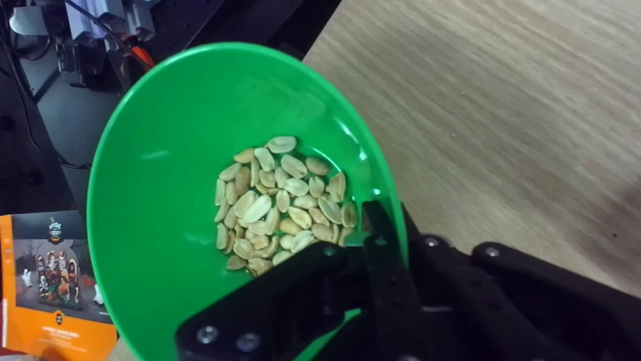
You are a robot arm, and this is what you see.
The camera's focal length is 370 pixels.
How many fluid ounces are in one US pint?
16 fluid ounces
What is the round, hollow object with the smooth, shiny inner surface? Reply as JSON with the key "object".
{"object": "bowl"}
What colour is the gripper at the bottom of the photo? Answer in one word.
Black
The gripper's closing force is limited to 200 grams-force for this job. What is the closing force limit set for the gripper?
The gripper's closing force limit is 200 grams-force.
From this vantage point, how far off is the spot at (271,167)? Measure in inches.
8 inches
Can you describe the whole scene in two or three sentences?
A green bowl holding a small pile of peanuts is seen from above, with a black gripper reaching over its edge. A light wood-grain surface fills the right side of the photo. On the left are some cables and equipment, along with an orange-bordered picture showing skeleton figures.
Using depth, how far is the spot at (430,159) from the peanuts @ (283,201)? Measure in inches.
3 inches
Depth to the peanuts @ (283,201), please. Measure in inches.
8 inches
